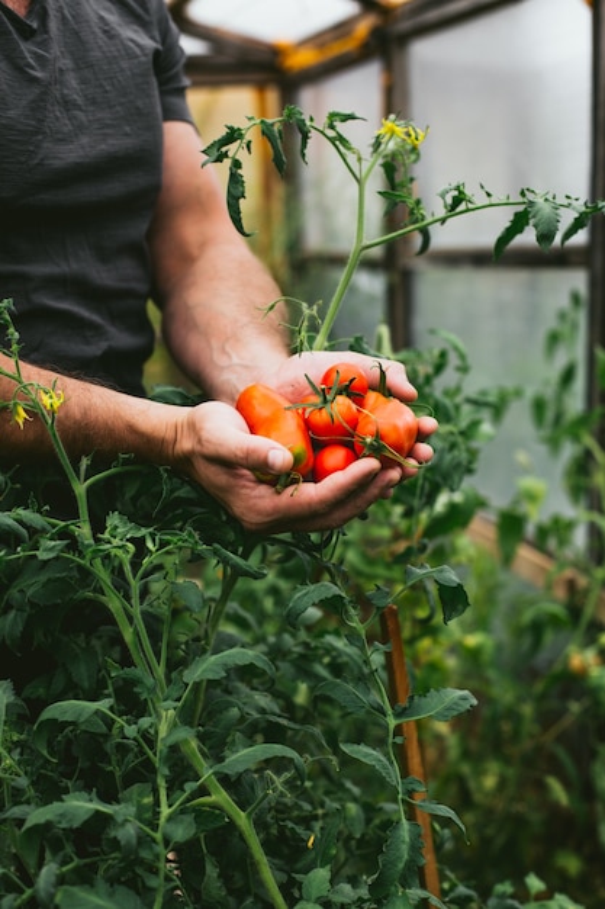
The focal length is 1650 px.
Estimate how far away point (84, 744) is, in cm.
141.7
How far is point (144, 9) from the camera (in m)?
1.788
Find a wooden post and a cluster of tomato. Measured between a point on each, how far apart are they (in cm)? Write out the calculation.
Wooden post: at (409, 736), depth ~ 153.5 cm
Cluster of tomato: at (332, 423), depth ~ 145.0 cm
Difference in the image plane ~ 30.0 cm
Depth difference = 153.5 - 145.0 = 8.5 cm
Total distance = sqrt(difference in the image plane**2 + depth difference**2) = sqrt(30.0**2 + 8.5**2) = 31.2 cm
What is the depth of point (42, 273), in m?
1.654
